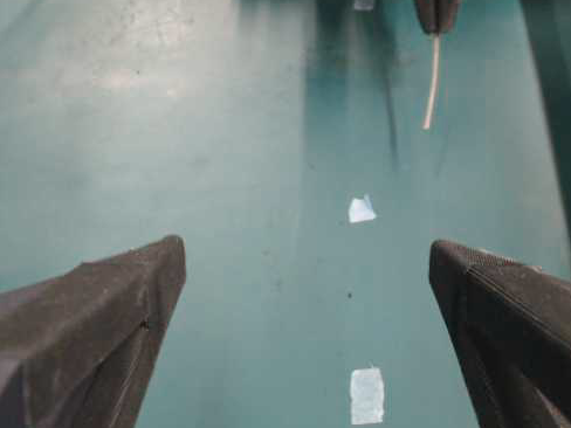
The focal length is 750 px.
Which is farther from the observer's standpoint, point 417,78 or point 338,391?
point 417,78

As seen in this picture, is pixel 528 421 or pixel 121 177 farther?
pixel 121 177

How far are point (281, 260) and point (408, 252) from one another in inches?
1.75

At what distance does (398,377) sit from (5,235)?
0.148m

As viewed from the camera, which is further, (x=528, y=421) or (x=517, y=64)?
(x=517, y=64)

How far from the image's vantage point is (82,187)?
281mm

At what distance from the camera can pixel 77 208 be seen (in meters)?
0.276

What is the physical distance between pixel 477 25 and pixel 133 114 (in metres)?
0.155

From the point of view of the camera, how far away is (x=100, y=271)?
0.139 metres

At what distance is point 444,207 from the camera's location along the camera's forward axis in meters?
0.271

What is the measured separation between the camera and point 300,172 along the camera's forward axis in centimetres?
28.3

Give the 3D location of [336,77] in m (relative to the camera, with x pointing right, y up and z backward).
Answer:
(0.021, 0.057, -0.313)

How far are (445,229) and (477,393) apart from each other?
0.135 metres

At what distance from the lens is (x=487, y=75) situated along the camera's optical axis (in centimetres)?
31.1

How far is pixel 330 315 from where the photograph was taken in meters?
0.246

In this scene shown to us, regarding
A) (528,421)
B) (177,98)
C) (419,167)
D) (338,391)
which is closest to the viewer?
(528,421)

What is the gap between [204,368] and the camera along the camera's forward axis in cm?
23.6

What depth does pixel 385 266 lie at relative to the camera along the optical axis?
257 millimetres

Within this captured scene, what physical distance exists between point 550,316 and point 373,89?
0.212m

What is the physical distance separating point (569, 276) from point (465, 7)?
14.4 centimetres

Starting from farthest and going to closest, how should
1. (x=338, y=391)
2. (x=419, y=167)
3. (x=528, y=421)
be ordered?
(x=419, y=167) > (x=338, y=391) > (x=528, y=421)

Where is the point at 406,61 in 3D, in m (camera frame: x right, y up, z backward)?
(0.051, 0.065, -0.317)

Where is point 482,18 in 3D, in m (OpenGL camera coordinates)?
(0.088, 0.087, -0.332)
